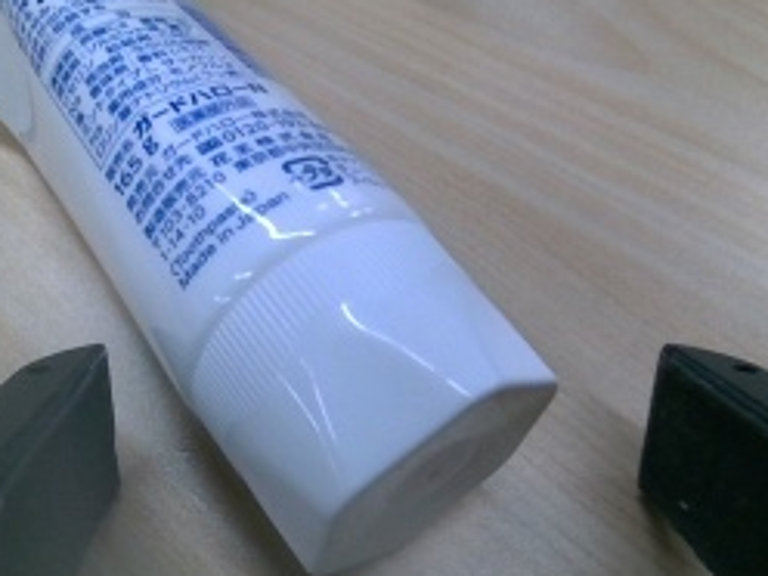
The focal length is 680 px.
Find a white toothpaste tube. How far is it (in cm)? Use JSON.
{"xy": [366, 385], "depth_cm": 7.1}
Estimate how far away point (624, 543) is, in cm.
9.9
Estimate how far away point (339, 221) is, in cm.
7.8
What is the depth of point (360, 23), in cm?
15.5
